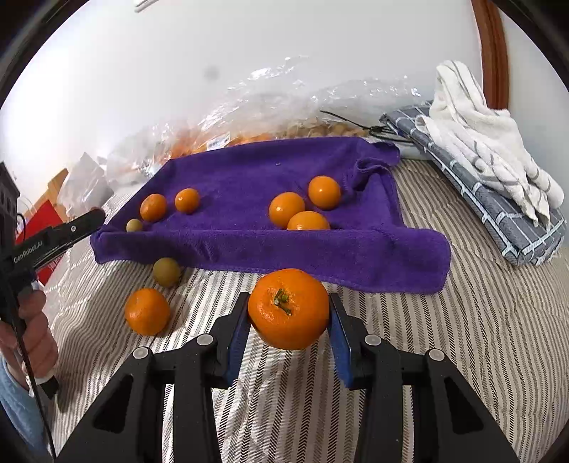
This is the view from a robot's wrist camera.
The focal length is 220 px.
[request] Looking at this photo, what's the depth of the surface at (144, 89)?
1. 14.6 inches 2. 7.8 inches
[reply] 1. 14.6 inches
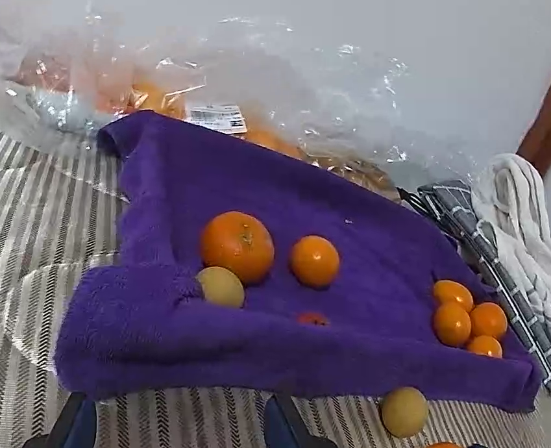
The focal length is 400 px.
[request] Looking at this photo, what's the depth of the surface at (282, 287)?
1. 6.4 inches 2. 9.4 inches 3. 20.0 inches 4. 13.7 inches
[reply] 2. 9.4 inches
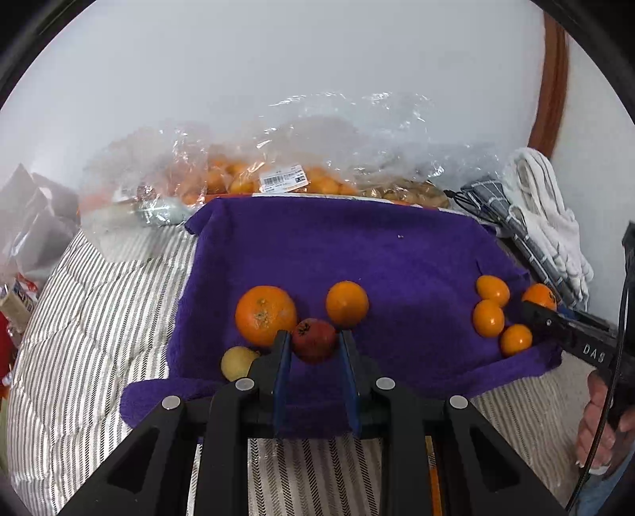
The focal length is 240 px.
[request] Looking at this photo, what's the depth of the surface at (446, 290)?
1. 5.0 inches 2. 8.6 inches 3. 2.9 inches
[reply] 2. 8.6 inches
